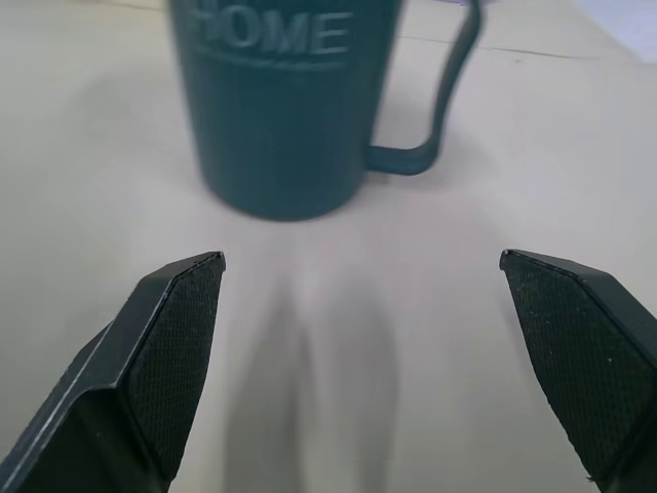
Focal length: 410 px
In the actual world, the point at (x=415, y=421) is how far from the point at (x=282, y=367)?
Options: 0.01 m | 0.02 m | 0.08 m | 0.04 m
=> 0.04 m
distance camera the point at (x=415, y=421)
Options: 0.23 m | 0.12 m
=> 0.12 m
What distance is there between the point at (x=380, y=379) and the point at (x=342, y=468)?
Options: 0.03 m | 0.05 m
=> 0.03 m
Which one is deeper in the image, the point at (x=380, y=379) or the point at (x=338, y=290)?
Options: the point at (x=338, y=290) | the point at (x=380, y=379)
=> the point at (x=338, y=290)
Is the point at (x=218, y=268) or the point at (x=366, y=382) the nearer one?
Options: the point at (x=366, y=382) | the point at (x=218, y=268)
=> the point at (x=218, y=268)
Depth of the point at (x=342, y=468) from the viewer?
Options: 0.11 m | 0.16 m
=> 0.11 m
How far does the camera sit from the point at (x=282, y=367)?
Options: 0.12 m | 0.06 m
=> 0.12 m
